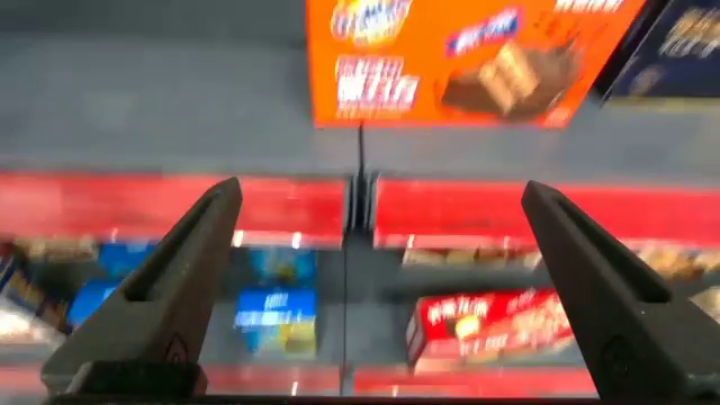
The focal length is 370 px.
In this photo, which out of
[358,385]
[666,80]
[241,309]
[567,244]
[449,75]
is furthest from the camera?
[358,385]

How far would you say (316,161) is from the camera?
0.22 m

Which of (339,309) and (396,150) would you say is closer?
(396,150)

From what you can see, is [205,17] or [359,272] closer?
[205,17]

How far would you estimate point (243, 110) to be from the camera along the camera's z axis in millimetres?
249

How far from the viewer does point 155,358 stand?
0.222 feet

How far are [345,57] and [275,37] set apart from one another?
5.09 inches

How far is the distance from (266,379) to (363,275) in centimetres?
21.5

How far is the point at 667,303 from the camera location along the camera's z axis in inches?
2.99

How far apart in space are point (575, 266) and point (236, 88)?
242mm

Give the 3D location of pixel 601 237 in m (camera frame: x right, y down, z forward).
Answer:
(0.062, 0.009, 0.093)

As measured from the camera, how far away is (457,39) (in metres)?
0.20

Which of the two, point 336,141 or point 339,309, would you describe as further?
point 339,309

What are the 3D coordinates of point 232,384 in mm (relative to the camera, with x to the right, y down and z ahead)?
(-181, 262, 527)

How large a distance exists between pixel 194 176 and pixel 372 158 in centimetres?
10.7

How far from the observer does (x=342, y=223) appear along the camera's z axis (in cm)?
22.9

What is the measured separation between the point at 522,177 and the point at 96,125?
269mm

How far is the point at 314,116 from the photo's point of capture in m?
0.24

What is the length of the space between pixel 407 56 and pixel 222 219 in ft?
0.50

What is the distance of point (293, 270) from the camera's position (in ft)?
1.86

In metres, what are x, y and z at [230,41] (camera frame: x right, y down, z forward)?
(-0.105, -0.132, 0.300)

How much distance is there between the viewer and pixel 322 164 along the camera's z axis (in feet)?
0.72

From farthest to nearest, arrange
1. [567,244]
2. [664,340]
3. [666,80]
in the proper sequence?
1. [666,80]
2. [567,244]
3. [664,340]
